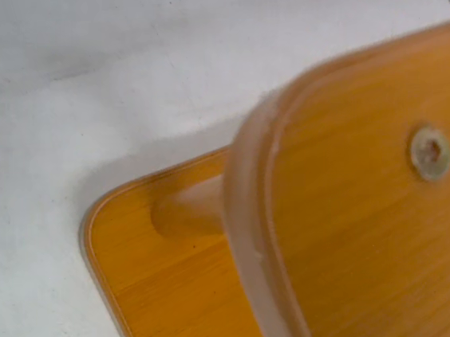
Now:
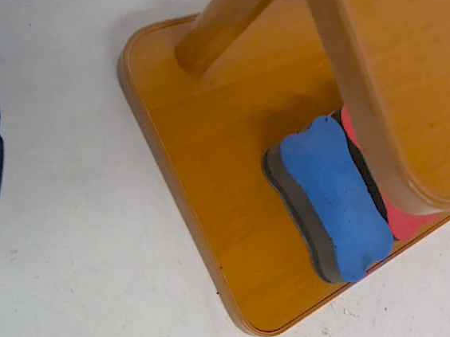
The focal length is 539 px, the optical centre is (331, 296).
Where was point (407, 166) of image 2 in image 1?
out of view
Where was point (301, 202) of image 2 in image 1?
out of view
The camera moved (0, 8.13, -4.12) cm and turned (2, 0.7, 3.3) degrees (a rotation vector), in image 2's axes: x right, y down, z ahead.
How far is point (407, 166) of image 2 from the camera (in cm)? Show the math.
Same point in image 1: out of view, so can't triangulate
Depth by eye ≈ 12.5 cm
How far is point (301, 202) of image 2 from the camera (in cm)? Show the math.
Same point in image 1: out of view, so can't triangulate
Depth by eye ≈ 24.7 cm
